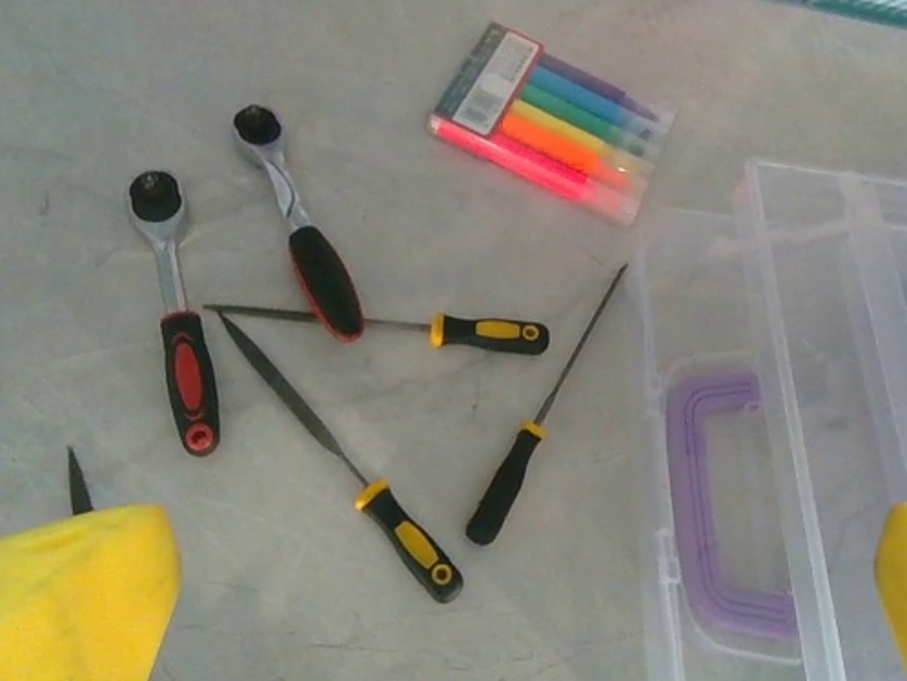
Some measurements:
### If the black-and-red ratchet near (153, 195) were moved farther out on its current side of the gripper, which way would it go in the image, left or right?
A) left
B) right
A

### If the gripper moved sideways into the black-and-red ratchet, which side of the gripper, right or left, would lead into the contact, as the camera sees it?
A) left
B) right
A

